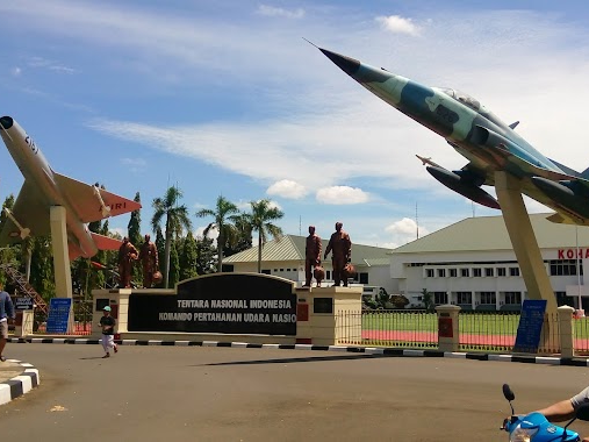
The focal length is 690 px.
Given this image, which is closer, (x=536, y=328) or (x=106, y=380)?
(x=106, y=380)

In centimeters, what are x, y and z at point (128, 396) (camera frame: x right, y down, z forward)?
(-235, 248, 996)

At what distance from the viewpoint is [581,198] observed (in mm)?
19577

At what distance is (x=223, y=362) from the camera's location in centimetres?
1559

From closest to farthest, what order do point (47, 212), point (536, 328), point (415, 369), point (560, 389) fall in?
point (560, 389)
point (415, 369)
point (536, 328)
point (47, 212)

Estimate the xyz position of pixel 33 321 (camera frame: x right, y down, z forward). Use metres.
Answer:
(-9.72, 3.74, 26.31)

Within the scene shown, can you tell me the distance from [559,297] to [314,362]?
1566 inches

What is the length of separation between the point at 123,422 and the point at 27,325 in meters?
19.0

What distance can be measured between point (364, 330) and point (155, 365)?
14587 millimetres

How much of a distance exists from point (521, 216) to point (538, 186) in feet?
3.19

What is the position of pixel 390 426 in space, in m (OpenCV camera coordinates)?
(1.05, 2.24, 7.54)

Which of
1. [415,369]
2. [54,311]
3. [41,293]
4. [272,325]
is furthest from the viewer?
[41,293]

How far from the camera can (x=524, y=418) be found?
130 inches

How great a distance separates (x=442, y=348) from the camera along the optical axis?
704 inches

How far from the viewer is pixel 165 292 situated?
23.8 meters

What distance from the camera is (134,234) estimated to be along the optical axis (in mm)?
54255

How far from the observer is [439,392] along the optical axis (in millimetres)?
10255

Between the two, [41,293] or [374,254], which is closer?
[41,293]

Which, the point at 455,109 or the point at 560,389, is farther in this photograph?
the point at 455,109

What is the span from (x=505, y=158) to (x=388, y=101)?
3597 millimetres

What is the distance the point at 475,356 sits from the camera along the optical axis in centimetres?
1674

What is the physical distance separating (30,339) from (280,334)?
28.9 ft

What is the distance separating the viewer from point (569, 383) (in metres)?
11.6
